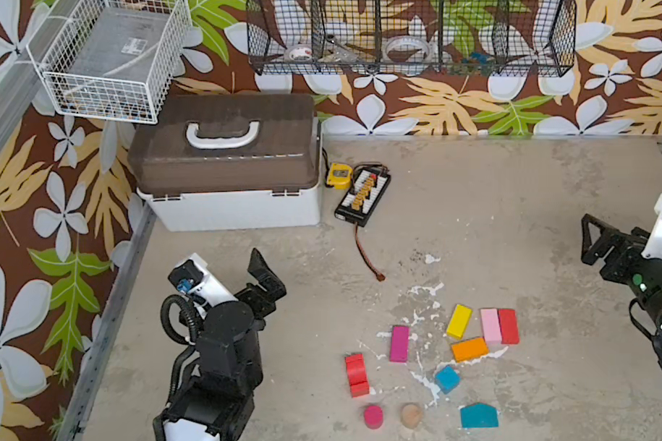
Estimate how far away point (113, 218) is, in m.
1.032
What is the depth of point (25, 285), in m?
0.781
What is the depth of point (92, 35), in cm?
89.1
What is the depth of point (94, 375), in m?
0.933
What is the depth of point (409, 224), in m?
1.082
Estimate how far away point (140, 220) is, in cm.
114.2
